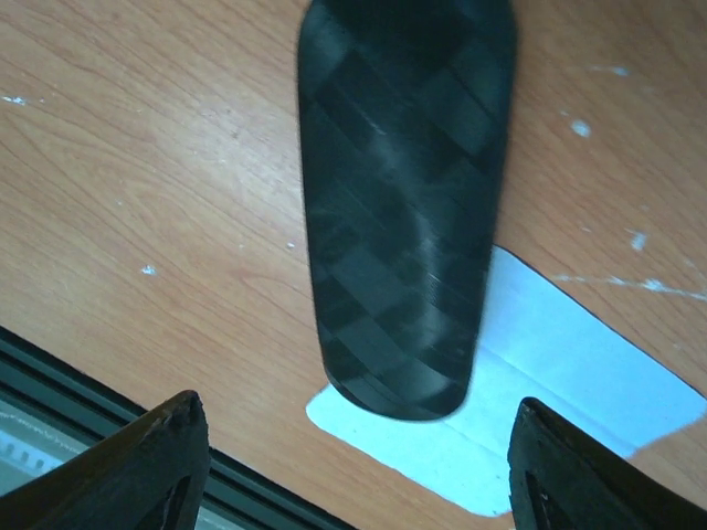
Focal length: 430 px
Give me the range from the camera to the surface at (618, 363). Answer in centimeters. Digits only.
18.3
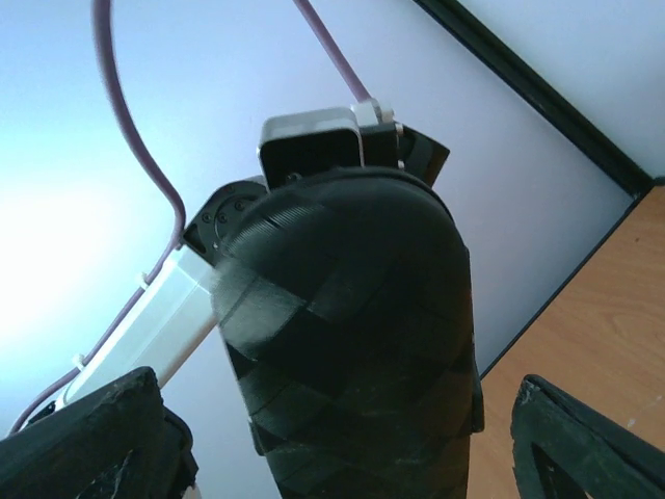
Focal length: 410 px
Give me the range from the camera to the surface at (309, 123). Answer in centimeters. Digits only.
16.7
